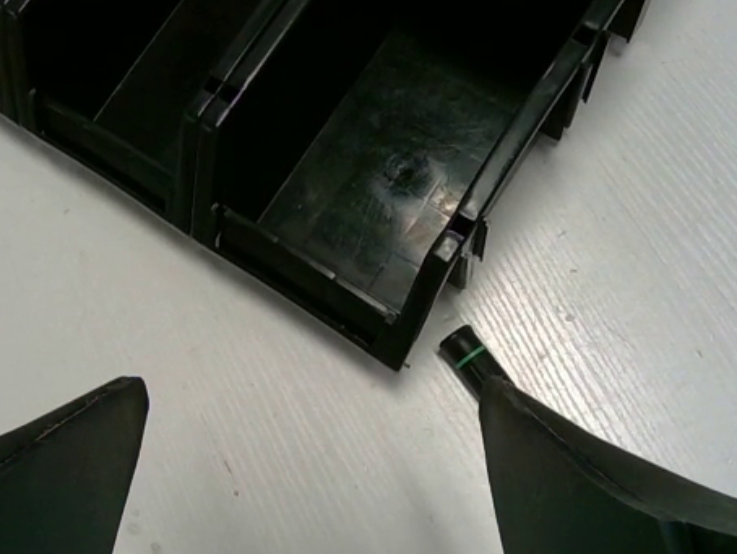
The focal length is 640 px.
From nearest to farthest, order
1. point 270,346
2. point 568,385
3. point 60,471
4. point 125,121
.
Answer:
point 60,471
point 568,385
point 270,346
point 125,121

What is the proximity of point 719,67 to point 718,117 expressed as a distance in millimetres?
27

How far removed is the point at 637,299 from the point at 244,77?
202mm

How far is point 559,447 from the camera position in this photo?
0.332 ft

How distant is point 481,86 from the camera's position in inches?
13.32

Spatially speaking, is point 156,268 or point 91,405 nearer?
point 91,405

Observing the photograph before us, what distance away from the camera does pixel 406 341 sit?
264 mm

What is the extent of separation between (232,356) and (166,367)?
0.118 feet

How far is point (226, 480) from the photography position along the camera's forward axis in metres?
0.300

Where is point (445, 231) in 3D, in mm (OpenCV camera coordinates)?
(28, -16, 239)

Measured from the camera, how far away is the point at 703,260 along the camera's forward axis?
30.1 cm

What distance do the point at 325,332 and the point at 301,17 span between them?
14.3 cm

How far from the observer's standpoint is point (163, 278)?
334 mm

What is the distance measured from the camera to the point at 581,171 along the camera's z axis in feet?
1.054

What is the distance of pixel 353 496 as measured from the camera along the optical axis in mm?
291

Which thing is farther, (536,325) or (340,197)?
(340,197)

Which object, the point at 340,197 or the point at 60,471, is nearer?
the point at 60,471

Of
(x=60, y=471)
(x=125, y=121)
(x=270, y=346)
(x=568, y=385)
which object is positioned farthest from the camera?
(x=125, y=121)

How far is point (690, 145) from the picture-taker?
1.043 ft

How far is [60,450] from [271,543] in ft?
0.691

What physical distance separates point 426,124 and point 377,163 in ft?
0.106

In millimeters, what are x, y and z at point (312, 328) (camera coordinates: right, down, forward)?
(-28, 26, 316)

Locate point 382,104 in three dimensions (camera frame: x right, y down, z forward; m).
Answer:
(0.007, -0.090, 0.343)
